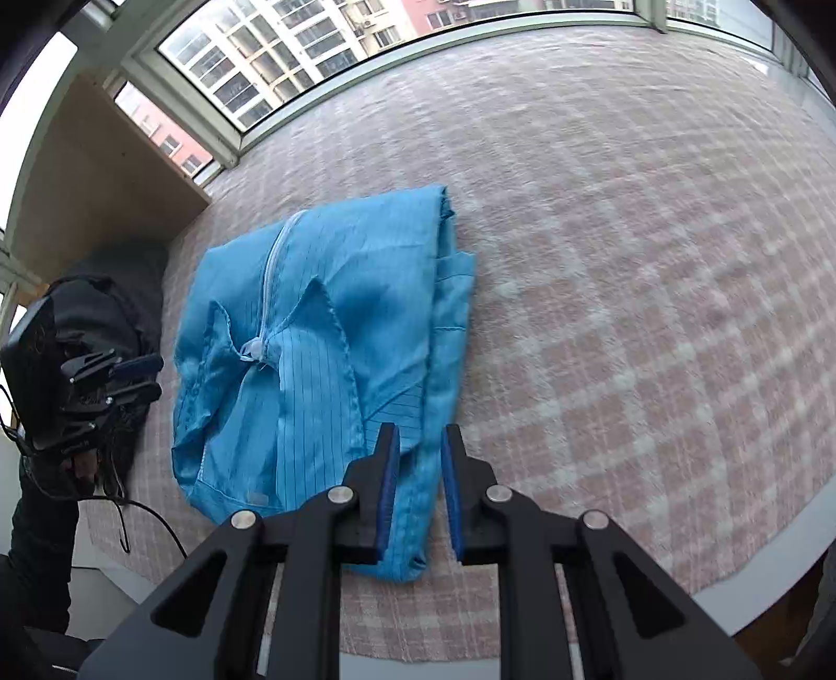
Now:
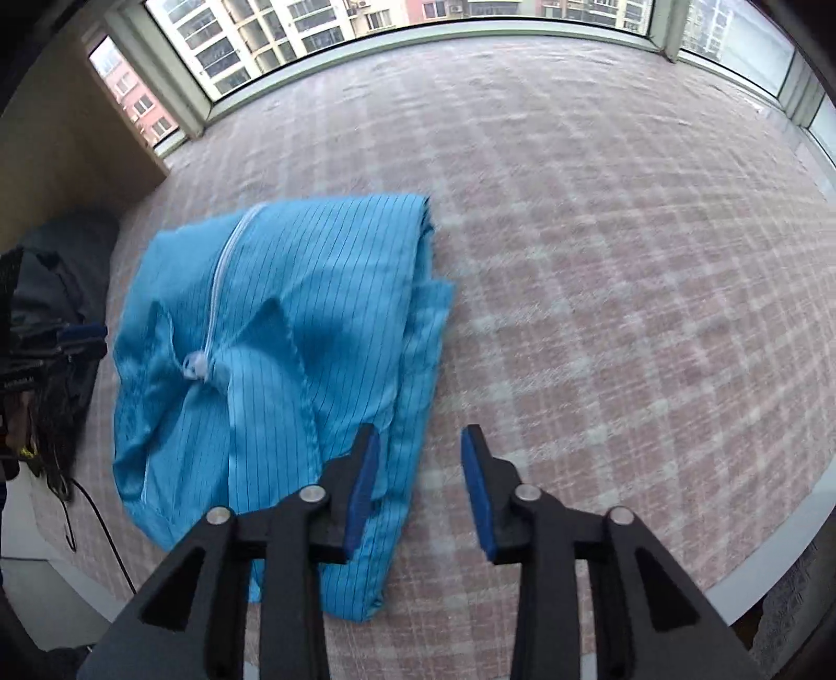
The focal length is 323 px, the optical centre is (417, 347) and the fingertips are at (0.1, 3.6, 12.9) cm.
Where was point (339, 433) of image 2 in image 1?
[377, 389]
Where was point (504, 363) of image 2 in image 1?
[529, 321]
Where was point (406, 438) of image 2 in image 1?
[441, 389]
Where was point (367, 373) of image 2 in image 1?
[401, 334]
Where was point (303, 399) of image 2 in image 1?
[345, 365]
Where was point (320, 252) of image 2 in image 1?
[355, 241]
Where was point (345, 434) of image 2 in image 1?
[382, 389]
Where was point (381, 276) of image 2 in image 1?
[408, 253]
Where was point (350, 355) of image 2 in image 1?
[388, 322]
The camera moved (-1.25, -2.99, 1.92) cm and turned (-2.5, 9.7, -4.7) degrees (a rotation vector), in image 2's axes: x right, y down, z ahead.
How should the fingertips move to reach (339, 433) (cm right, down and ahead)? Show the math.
Match in image 1: (377, 389)
Lens distortion: small
With the camera's turn undone = (377, 389) rotated by (2.5, -9.7, 4.7) degrees = (317, 370)
Disparity in y = 370 - 433 = -63 px
Pixels from centre = 370 - 347 = 23 px
Depth = (focal length * move down - pixels from centre * move ahead) / disparity = (323 * (-2.99) - 23 * 1.92) / (-63) = (-965.77 - 44.16) / (-63) = -1009.93 / (-63) = 16.0 cm
Right of the camera: about -4.0 cm
Down from the camera: about 4.5 cm
From the fingertips = (right, down, depth) - fingertips = (-4.0, 4.5, 16.0) - (0.1, 3.6, 12.9) = (-4.1, 0.9, 3.1) cm
Between the fingers? no
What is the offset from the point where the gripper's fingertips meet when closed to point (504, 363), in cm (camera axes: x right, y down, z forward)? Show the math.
Match in image 1: (529, 321)
Lens distortion: small
With the camera's turn undone = (529, 321) rotated by (2.5, -9.7, 4.7) degrees = (473, 315)
Disparity in y = 315 - 363 = -48 px
Pixels from centre = 315 - 347 = -32 px
Depth = (focal length * move down - pixels from centre * move ahead) / disparity = (323 * (-2.99) - (-32) * 1.92) / (-48) = (-965.77 - (-61.44)) / (-48) = -904.33 / (-48) = 18.8 cm
Right of the camera: about 5.3 cm
Down from the camera: about 1.0 cm
From the fingertips = (right, down, depth) - fingertips = (5.3, 1.0, 18.8) - (0.1, 3.6, 12.9) = (5.2, -2.6, 5.9) cm
Between the fingers? no
